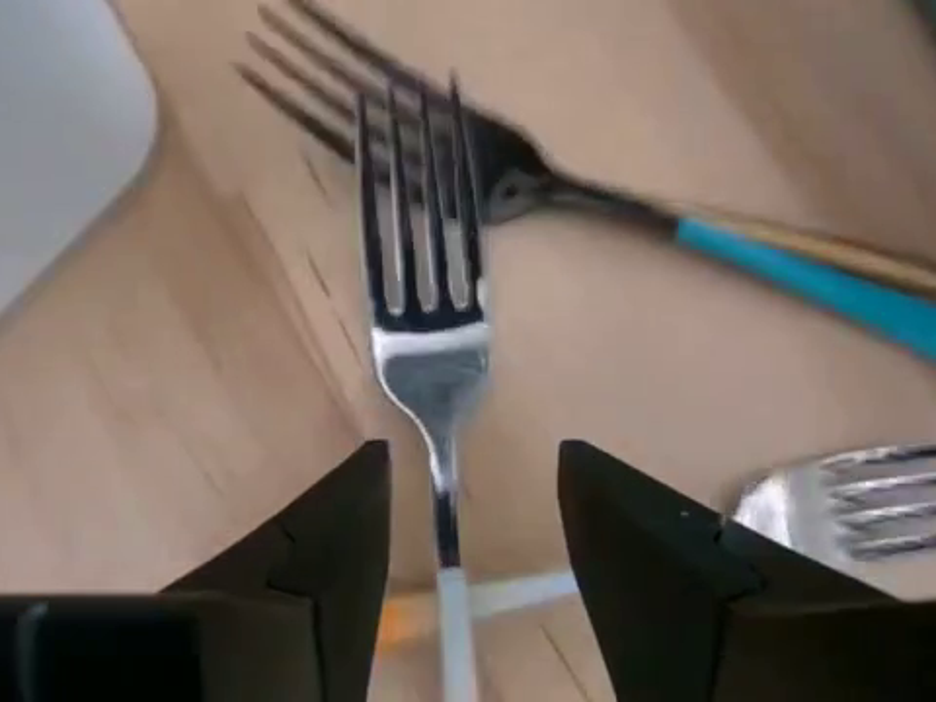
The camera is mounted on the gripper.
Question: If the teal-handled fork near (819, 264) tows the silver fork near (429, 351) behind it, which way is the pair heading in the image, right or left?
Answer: right

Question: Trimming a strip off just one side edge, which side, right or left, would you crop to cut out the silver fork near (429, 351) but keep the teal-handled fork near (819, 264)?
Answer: left

